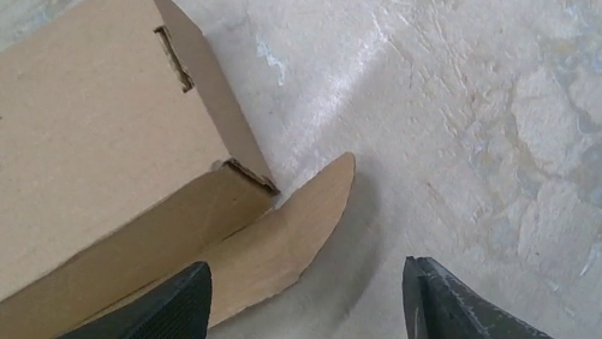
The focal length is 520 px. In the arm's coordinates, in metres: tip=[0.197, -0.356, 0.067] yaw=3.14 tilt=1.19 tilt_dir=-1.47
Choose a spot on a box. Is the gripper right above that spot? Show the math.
Box: pixel (70, 177)
Spot straight below the gripper: (352, 290)
Gap right in the picture ≈ -0.086 m
Gap up in the picture ≈ 0.033 m
Picture right, in the arm's axes = (cos(yaw), sin(yaw)) = (cos(3.14), sin(3.14)) = (-1.000, 0.002)
Picture up, in the arm's axes = (-sin(yaw), cos(yaw)) = (-0.002, -1.000)
Move = gap right × picture right + gap up × picture up = -0.086 × (-1.000, 0.002) + 0.033 × (-0.002, -1.000) = (0.086, -0.033) m
Target = tip + move = (0.197, -0.356) + (0.086, -0.033) = (0.283, -0.389) m
Length of the move = √(0.086² + (-0.033)²) = 0.092 m
Lined up (within 0.02 m)? 0.092 ≥ 0.02, so no
